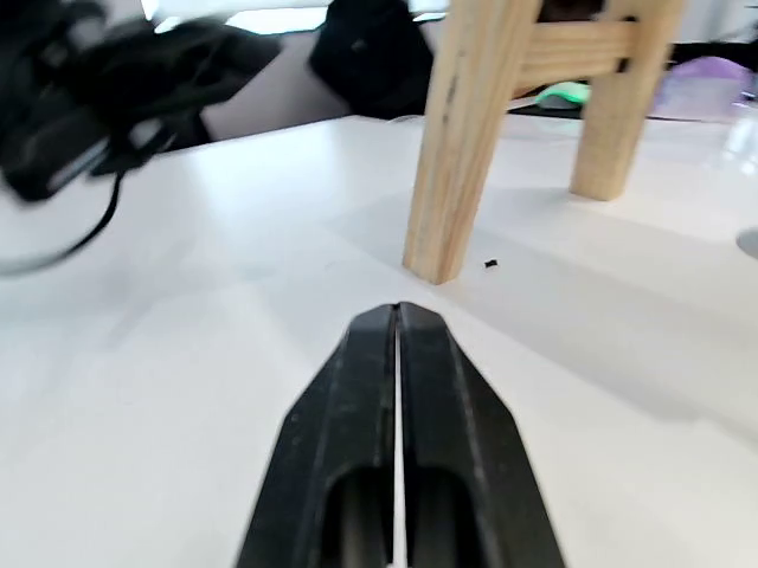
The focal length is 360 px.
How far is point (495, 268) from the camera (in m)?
0.221
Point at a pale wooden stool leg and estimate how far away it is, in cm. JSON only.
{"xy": [477, 65], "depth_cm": 15.5}
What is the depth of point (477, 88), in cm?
15.9
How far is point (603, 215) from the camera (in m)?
0.269
